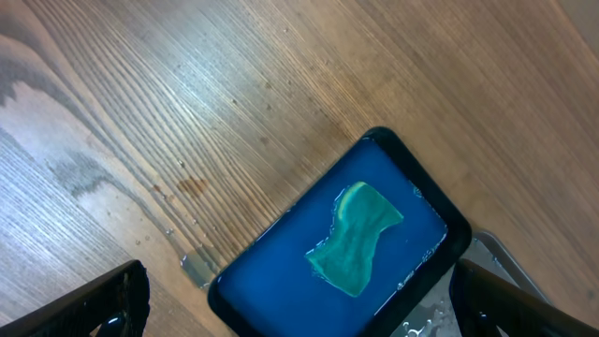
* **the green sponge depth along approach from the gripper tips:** 20.0 cm
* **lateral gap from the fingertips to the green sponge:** right 4.9 cm
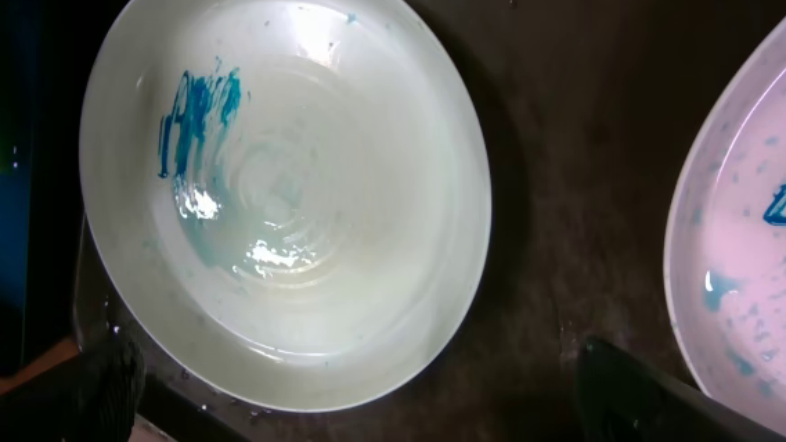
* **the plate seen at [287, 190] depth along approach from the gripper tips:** 10.1 cm
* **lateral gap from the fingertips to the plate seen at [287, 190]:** left 3.1 cm
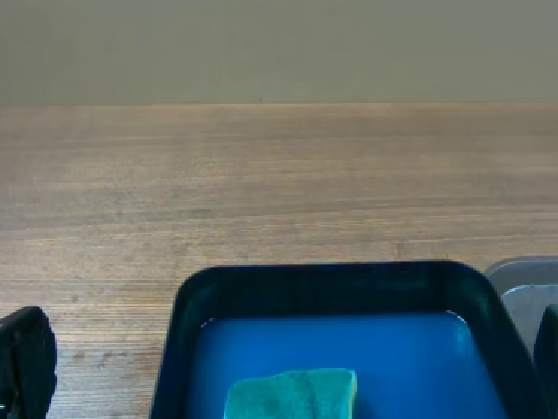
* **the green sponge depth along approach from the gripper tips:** 8.8 cm
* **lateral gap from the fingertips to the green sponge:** right 0.3 cm
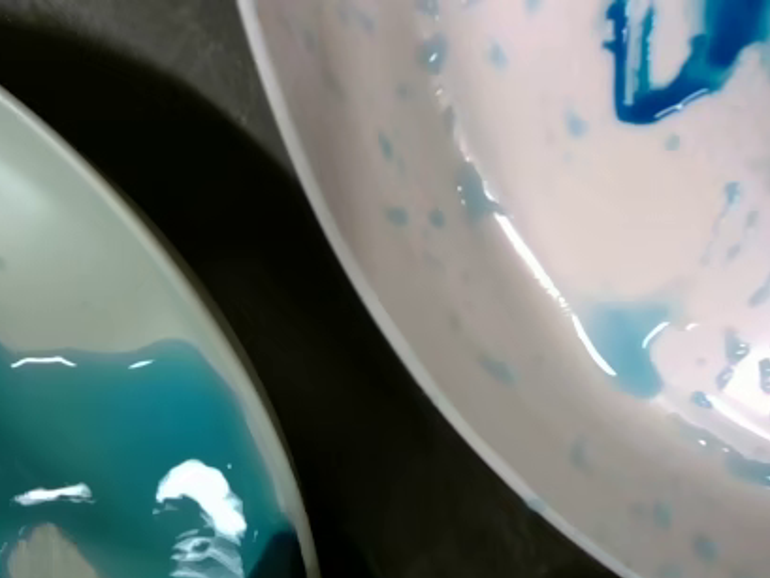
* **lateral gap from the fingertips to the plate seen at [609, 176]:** right 3.2 cm
